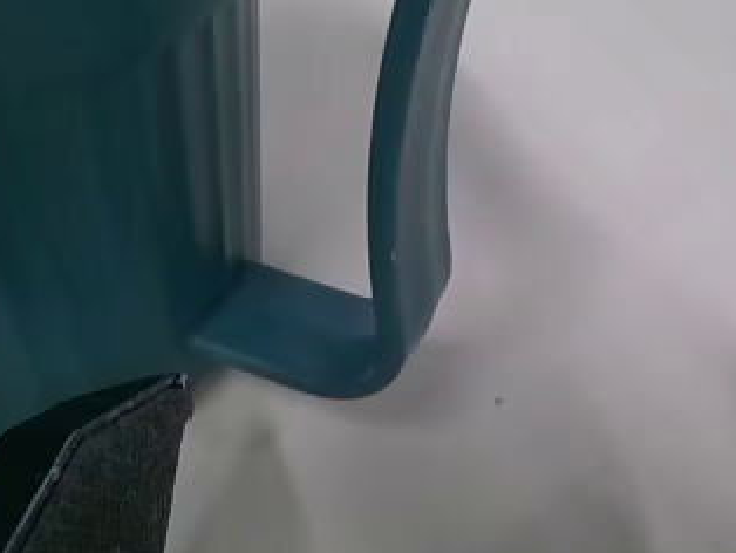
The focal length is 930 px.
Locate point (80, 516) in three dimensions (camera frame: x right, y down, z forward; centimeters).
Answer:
(-2.2, 1.9, 7.2)

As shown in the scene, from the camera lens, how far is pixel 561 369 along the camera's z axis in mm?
141

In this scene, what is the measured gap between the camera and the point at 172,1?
92 millimetres

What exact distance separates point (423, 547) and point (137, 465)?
46 millimetres

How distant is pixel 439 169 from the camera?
0.358 ft

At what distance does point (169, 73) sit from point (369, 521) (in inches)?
2.37

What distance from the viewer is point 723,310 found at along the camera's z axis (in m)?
0.15

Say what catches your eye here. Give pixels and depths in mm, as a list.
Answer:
- loop handle [425, 94]: 97 mm

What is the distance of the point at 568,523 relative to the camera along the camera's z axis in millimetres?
120

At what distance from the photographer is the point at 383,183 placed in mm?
101

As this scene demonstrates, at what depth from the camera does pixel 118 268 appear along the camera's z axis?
0.10m

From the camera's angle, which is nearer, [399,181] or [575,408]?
[399,181]

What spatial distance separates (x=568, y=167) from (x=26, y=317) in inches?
4.33

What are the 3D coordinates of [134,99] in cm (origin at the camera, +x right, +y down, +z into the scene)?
(-2.3, -1.7, 9.4)

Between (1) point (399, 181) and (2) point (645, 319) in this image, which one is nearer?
(1) point (399, 181)

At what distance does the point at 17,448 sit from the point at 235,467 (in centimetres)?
5.2

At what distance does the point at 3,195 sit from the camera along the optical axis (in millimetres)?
91
